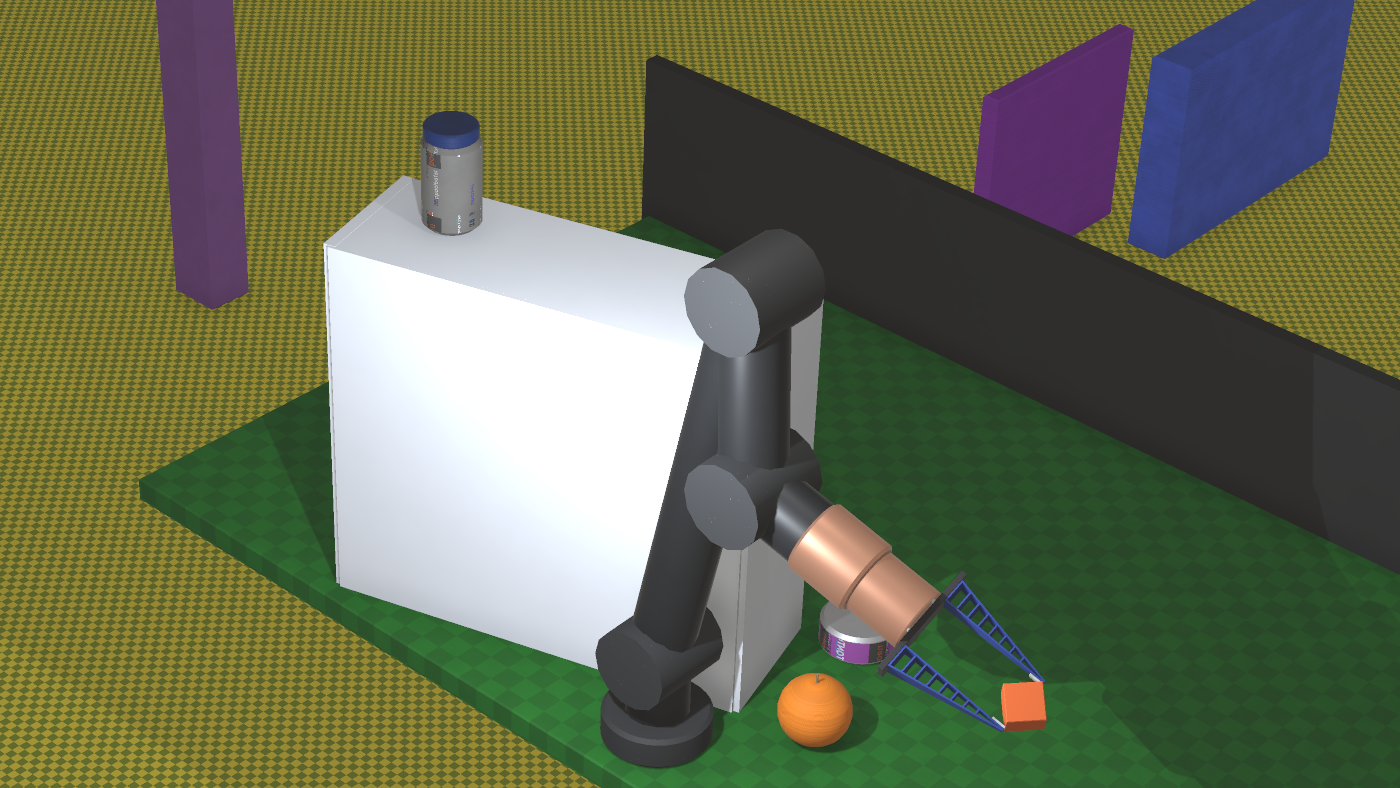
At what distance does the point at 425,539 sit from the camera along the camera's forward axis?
3055mm

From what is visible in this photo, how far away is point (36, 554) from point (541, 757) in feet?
3.054

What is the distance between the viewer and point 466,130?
2891 millimetres

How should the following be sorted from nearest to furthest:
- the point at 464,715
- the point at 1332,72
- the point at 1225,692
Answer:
the point at 1225,692
the point at 464,715
the point at 1332,72

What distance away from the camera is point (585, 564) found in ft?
9.765

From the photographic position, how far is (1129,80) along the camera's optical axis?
6169 millimetres

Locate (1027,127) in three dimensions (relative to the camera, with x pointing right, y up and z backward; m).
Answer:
(0.586, 0.477, -5.317)

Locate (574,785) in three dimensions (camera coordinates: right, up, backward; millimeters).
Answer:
(-179, -559, -4238)

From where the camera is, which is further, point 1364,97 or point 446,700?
point 1364,97

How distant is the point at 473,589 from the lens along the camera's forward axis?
3061 mm

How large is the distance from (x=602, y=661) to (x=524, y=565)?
0.562 feet

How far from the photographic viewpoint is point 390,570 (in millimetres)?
3099

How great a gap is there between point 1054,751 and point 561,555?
53.0 centimetres

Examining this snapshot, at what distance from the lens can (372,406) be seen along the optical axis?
9.828 ft

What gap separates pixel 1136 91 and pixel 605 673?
3.498 metres

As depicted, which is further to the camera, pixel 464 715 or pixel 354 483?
pixel 464 715

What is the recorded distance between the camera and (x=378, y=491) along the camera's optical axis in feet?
10.008
